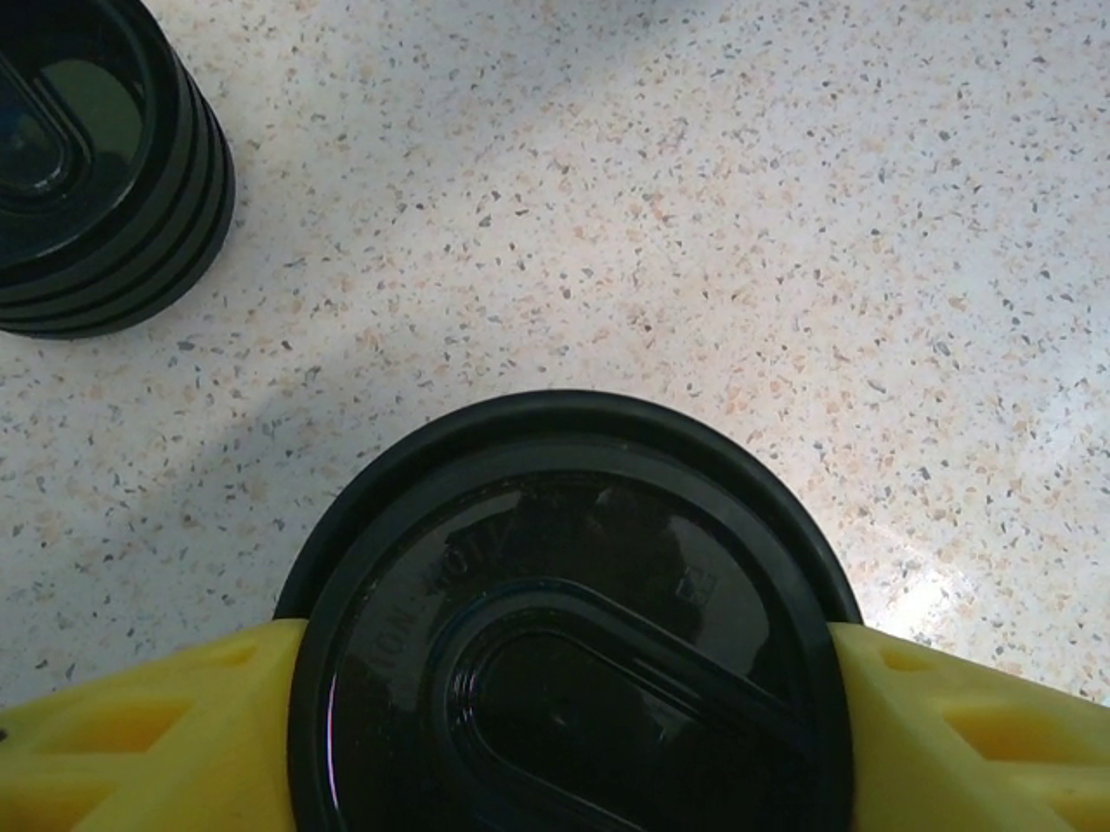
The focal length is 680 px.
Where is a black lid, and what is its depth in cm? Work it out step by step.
Position in the image: (568, 633)
Edge pixels: (311, 611), (855, 611)
Size in pixels = 855 - 311 = 544 px
Physical size ≈ 7.3 cm
Distance = focal length × physical size / size in pixels = 680 × 7.3 / 544 = 9.1 cm
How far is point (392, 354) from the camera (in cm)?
20.2
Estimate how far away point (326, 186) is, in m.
0.21
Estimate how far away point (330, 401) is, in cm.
19.8
